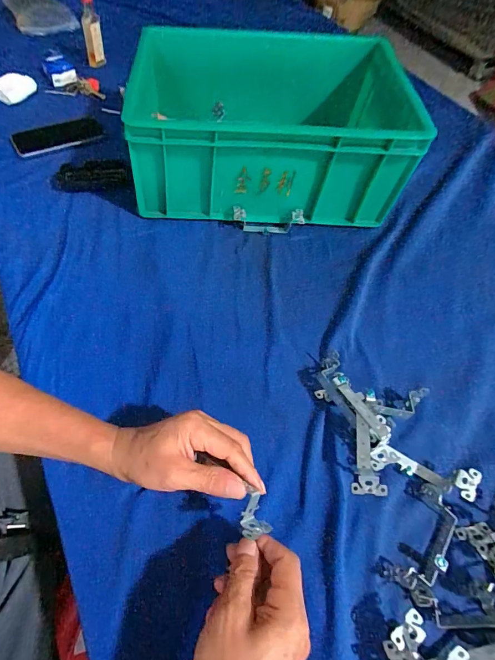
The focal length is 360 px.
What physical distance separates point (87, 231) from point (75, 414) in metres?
0.332

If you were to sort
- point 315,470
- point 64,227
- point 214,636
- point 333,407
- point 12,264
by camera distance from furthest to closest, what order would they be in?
1. point 64,227
2. point 12,264
3. point 333,407
4. point 315,470
5. point 214,636

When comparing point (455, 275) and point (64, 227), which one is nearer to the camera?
point (64, 227)

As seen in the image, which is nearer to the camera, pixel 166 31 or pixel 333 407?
pixel 333 407

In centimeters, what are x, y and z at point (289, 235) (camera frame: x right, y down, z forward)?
(5.6, -14.1, 59.6)

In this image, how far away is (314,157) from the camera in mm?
526

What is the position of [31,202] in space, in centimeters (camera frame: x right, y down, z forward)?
(-35.4, -20.2, 55.7)

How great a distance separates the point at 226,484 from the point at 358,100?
72.2cm

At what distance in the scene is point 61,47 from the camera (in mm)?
852

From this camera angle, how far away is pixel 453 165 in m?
0.753

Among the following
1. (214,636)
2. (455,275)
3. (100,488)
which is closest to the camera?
(214,636)

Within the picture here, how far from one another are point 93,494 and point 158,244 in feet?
1.197

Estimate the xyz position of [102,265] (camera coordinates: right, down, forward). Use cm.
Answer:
(-21.9, -9.0, 51.4)

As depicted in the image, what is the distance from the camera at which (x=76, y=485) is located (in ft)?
1.128

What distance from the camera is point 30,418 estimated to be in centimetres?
29.6

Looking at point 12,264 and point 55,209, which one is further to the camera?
point 55,209

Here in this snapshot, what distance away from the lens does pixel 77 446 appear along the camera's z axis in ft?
0.991

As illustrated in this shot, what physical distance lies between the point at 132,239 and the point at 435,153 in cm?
58.6

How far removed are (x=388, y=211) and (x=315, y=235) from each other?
121 mm

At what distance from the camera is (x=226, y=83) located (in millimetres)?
723

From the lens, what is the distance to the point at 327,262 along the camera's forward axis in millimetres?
566

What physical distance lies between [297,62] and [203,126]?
1.091 ft

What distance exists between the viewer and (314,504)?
36.3 centimetres
